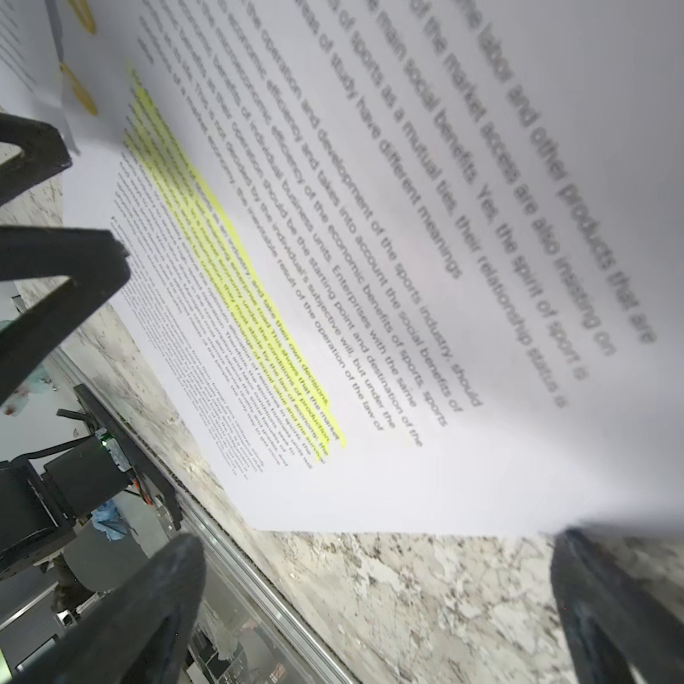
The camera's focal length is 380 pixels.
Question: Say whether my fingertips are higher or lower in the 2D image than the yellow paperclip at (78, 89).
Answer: The fingertips are lower in the 2D image.

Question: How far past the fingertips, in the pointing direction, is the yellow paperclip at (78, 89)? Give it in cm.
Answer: 12 cm forward.

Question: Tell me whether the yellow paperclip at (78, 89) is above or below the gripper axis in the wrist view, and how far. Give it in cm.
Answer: Offset is 10 cm up.

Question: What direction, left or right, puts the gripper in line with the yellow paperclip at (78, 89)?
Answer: It's left for the yellow paperclip at (78, 89).

